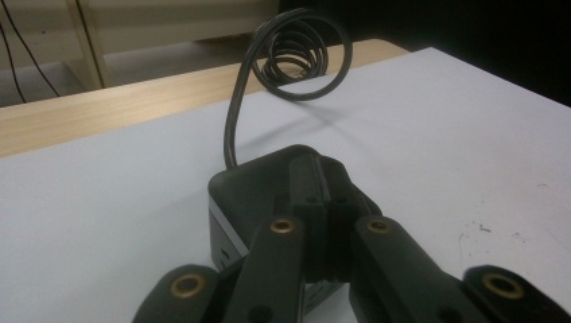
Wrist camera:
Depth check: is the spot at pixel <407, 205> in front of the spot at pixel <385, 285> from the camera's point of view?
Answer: Nope.
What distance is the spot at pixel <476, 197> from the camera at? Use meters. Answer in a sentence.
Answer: From where the picture was taken, the spot at pixel <476, 197> is about 0.230 metres away.
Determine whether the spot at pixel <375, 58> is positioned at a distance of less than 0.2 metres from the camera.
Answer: Nope.
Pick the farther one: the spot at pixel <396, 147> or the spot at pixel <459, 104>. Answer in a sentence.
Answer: Measured from the camera, the farther of the spot at pixel <396, 147> and the spot at pixel <459, 104> is the spot at pixel <459, 104>.
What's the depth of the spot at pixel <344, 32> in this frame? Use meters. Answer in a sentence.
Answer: From where the picture was taken, the spot at pixel <344, 32> is about 0.225 metres away.
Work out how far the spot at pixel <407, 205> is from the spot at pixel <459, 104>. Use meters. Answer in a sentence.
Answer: The distance separating the spot at pixel <407, 205> and the spot at pixel <459, 104> is roughly 0.208 metres.
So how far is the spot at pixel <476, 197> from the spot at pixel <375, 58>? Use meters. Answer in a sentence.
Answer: Taking depth into account, the spot at pixel <476, 197> and the spot at pixel <375, 58> are 0.309 metres apart.
